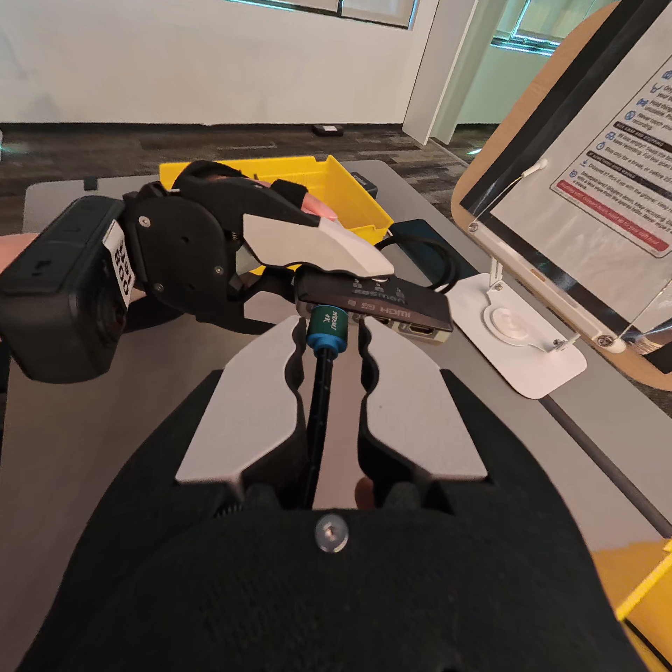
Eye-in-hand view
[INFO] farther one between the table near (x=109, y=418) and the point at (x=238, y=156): the point at (x=238, y=156)
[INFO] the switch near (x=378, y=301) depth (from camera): 16.4 cm
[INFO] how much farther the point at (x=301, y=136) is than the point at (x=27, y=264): 251.0 cm
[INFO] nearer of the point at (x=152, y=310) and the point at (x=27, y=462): the point at (x=27, y=462)
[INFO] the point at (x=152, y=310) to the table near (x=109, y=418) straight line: 13.9 cm
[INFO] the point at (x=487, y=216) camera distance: 36.3 cm
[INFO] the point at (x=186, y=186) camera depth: 14.3 cm
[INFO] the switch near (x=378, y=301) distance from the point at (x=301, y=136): 307.0 cm
